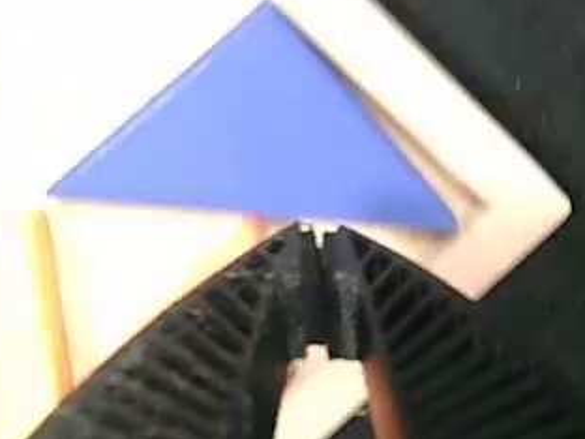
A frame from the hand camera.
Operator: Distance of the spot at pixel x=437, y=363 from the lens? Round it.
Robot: Around 10 centimeters
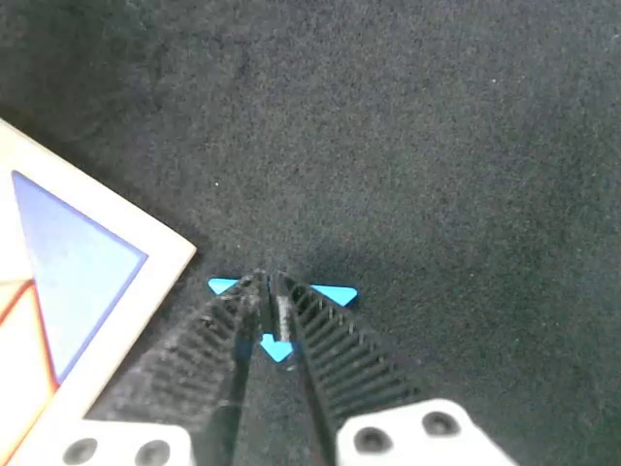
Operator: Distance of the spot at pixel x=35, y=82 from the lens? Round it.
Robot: Around 14 centimeters
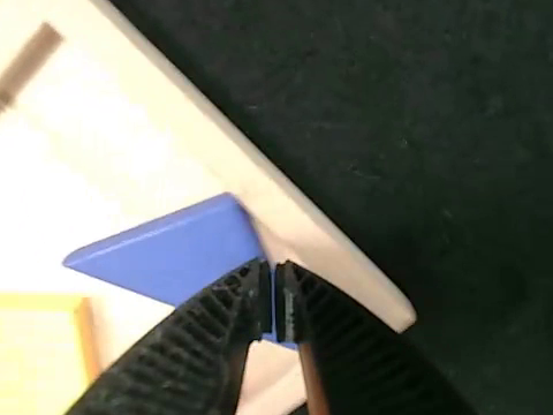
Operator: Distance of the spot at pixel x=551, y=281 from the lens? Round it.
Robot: Around 14 centimeters
